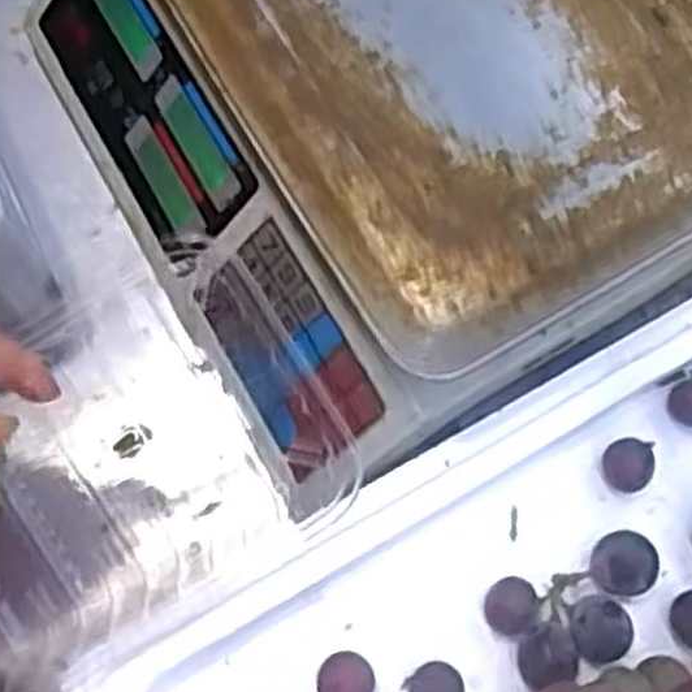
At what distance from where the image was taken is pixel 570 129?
47.2cm

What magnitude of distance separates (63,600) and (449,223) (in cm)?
25.7

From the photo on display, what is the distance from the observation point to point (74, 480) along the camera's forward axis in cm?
53.8

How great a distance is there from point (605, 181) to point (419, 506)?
174 millimetres

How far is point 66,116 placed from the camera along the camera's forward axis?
58.8cm

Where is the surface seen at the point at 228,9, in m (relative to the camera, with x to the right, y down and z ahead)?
(-0.058, -0.165, 0.485)

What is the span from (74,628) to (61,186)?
0.226 metres

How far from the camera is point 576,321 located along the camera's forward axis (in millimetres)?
454

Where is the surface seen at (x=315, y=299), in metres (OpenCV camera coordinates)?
(-0.014, -0.023, 0.481)

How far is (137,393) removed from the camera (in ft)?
1.796

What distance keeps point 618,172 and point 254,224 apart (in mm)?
177

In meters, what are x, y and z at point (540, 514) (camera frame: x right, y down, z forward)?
(0.097, 0.081, 0.516)

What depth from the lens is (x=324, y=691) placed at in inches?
18.99

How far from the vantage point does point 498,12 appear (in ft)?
1.608

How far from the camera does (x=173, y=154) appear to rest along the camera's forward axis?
0.535m

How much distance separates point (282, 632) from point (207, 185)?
8.52 inches

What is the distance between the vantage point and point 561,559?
513mm
